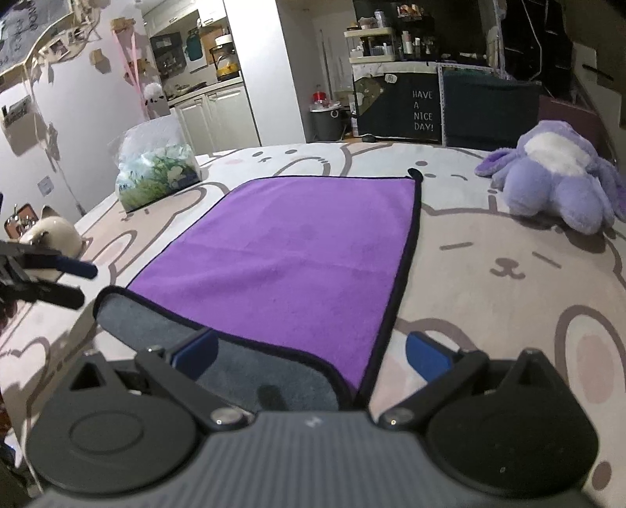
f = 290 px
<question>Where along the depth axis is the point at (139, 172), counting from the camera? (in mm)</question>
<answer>Approximately 478 millimetres.</answer>
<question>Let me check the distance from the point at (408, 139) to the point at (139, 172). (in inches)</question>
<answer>Looks like 74.2 inches.</answer>
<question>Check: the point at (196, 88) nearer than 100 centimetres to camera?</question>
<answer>No</answer>
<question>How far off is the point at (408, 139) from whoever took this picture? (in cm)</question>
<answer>187.8 centimetres.</answer>
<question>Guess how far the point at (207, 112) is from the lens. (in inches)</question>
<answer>The camera is 89.4 inches from the point at (207, 112).</answer>
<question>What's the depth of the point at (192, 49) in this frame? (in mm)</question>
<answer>It's about 2302 millimetres away.</answer>
